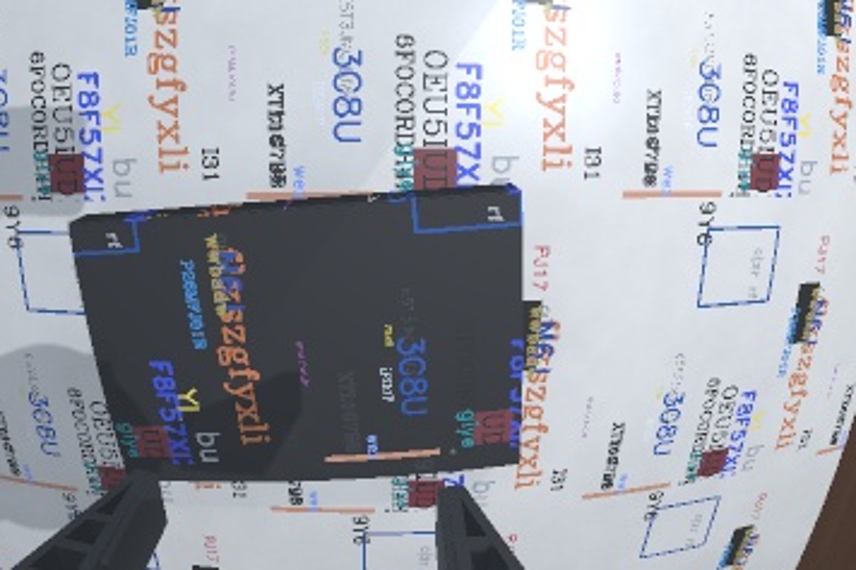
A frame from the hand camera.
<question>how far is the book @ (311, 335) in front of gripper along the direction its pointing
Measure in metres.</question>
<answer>Around 0.126 metres forward.</answer>
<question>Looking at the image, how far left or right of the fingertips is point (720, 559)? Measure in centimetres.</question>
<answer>Close to 25.4 centimetres to the right.</answer>
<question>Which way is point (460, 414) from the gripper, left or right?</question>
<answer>I'd say right.</answer>
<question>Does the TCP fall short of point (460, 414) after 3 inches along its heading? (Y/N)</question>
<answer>Y</answer>
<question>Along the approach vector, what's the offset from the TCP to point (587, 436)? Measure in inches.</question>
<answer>Roughly 5.9 inches.</answer>
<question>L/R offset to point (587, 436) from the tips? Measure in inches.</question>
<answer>Around 5.2 inches to the right.</answer>
